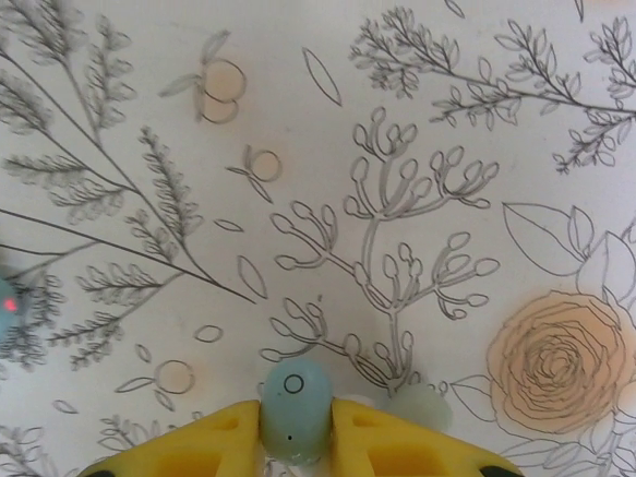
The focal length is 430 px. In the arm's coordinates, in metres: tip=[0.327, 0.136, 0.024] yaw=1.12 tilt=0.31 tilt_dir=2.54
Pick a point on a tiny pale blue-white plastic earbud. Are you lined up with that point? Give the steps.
Tiny pale blue-white plastic earbud: pixel (298, 391)
Going straight down, the gripper lands at: (295, 422)
Offset right in the image ~ 0.001 m
Offset up in the image ~ 0.008 m
Image right, in the arm's axes = (cos(yaw), sin(yaw)) = (cos(1.12), sin(1.12)) = (0.436, 0.900)
Image up, in the arm's axes = (-sin(yaw), cos(yaw)) = (-0.900, 0.436)
Move = offset right * image right + offset up * image up = 0.001 * (0.436, 0.900) + 0.008 * (-0.900, 0.436) = (-0.007, 0.004) m
New position = tip + move = (0.327, 0.136) + (-0.007, 0.004) = (0.320, 0.140) m
Distance to move = sqrt((-0.007)**2 + 0.004**2) = 0.008 m
Lined up (within 0.02 m)? 0.008 < 0.02, so yes
